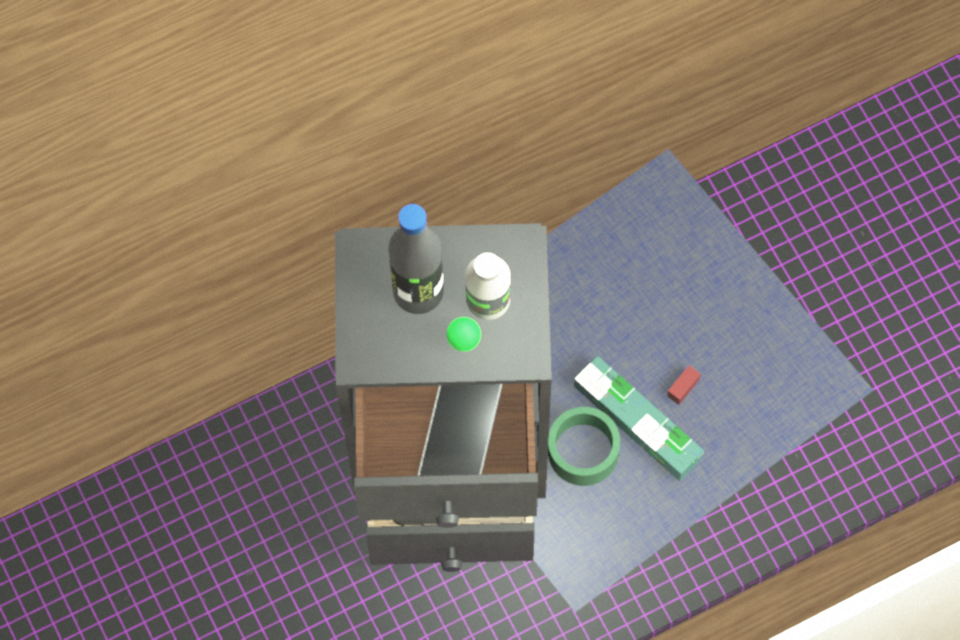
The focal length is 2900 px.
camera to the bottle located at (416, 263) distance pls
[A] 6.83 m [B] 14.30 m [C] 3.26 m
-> [C] 3.26 m
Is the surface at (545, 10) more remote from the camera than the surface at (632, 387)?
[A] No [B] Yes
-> [B] Yes
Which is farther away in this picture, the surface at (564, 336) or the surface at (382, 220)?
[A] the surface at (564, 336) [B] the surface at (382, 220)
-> [B] the surface at (382, 220)
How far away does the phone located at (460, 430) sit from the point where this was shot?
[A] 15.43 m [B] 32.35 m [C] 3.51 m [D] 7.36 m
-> [C] 3.51 m
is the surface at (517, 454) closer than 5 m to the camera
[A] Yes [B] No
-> [A] Yes
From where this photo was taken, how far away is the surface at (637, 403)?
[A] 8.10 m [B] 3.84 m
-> [B] 3.84 m
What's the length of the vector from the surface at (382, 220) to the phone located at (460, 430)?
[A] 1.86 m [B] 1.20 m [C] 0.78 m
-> [B] 1.20 m
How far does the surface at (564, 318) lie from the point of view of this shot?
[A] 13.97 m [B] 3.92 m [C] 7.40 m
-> [B] 3.92 m
